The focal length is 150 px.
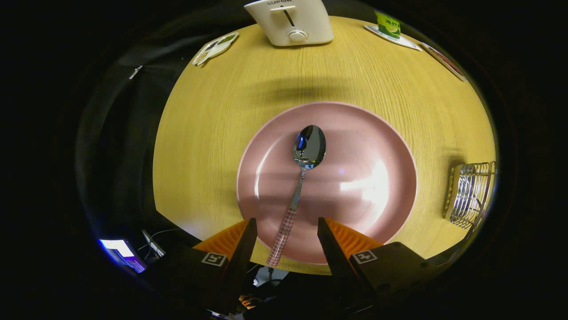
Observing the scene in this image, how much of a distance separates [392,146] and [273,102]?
6.78 inches

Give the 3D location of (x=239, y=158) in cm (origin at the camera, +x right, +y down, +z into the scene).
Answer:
(-6.8, -1.1, 19.7)

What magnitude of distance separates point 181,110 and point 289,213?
351 mm

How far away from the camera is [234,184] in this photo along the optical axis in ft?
0.645

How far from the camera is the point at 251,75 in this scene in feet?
0.690

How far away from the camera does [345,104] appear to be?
0.135 m

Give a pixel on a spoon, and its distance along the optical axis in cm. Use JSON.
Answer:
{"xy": [301, 177], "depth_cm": 16.8}

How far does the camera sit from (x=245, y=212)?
16.8cm

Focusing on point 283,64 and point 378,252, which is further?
point 283,64

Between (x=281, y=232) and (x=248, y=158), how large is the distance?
0.109 meters

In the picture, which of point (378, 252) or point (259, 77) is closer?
point (378, 252)

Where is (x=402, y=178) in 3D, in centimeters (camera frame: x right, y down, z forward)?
(13.3, 1.7, 13.0)

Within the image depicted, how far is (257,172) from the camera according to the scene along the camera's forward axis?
0.598ft

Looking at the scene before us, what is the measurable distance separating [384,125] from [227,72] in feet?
1.021

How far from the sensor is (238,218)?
193 millimetres

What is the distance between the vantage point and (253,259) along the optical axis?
0.620 ft

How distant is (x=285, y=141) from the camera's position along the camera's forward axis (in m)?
0.177

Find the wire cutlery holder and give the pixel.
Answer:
(471, 193)

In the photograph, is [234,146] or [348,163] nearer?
[348,163]

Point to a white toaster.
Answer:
[290,22]

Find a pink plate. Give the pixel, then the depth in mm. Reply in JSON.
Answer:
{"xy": [368, 208], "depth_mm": 146}
